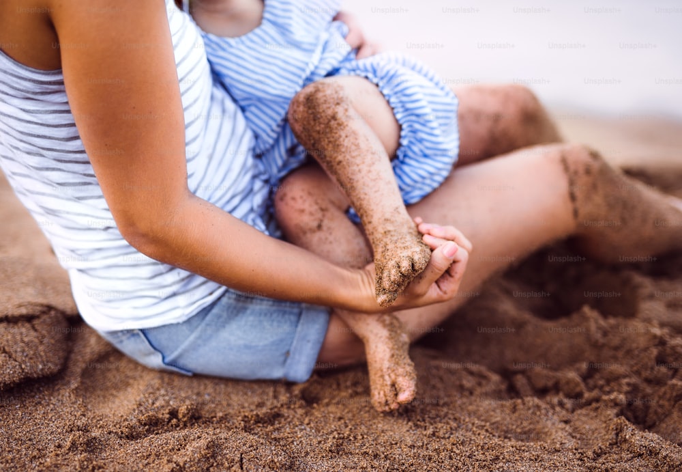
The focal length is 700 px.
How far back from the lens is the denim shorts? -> 27.8 inches
